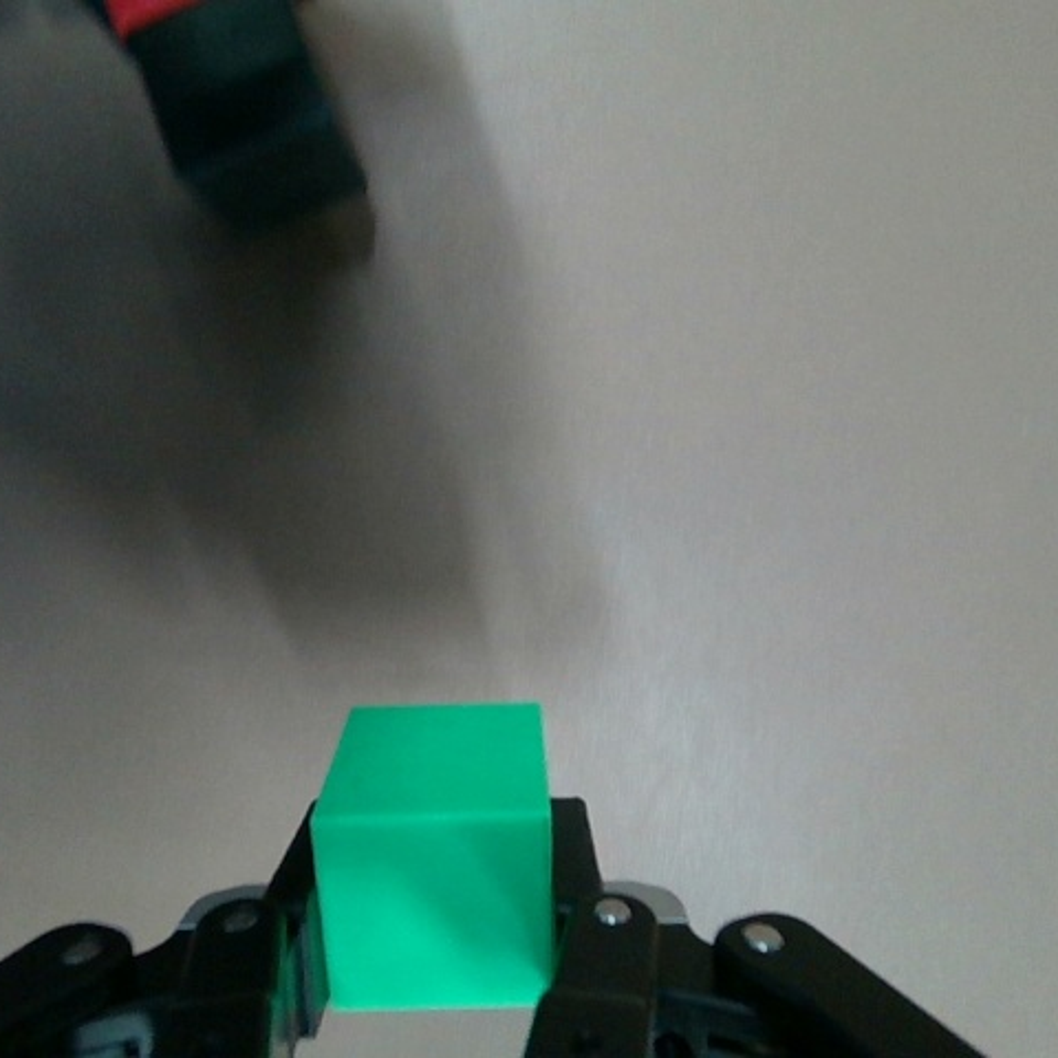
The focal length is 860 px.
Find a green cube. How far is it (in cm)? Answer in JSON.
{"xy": [437, 862], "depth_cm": 12.5}
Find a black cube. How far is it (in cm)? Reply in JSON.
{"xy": [267, 144], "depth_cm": 17.4}
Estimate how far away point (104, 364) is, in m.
0.218
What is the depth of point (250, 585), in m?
0.223
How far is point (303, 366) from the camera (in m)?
0.218
